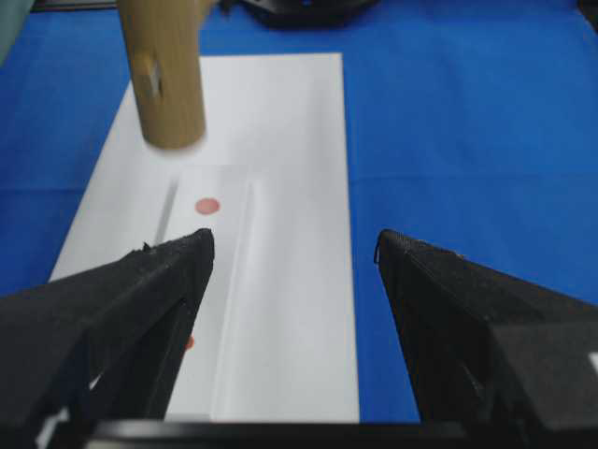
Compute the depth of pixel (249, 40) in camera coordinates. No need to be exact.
Somewhere near 67 cm.
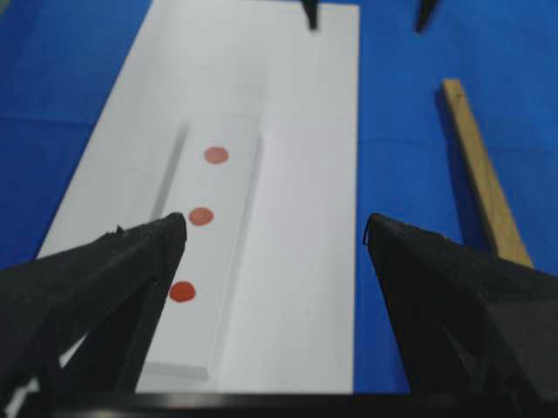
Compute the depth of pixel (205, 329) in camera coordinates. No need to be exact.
Somewhere near 33 cm.
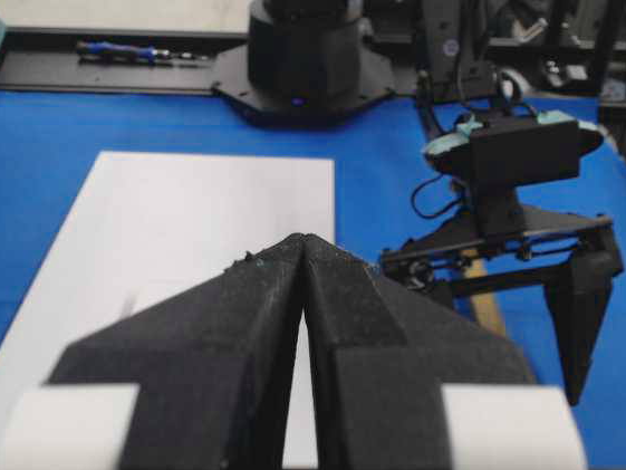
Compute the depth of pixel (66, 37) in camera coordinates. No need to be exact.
Somewhere near 88 cm.
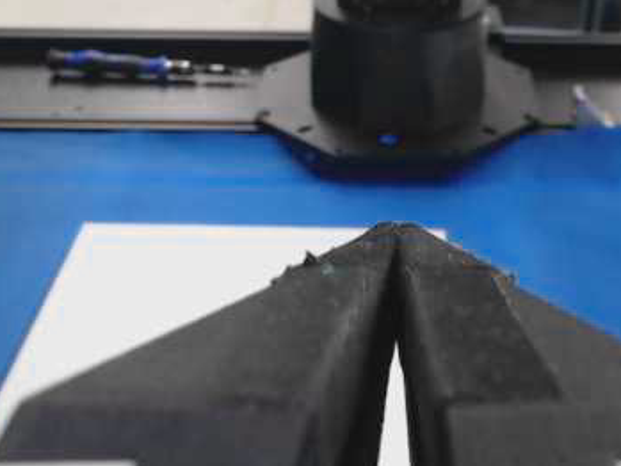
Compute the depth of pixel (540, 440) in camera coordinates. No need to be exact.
Somewhere near 6 cm.
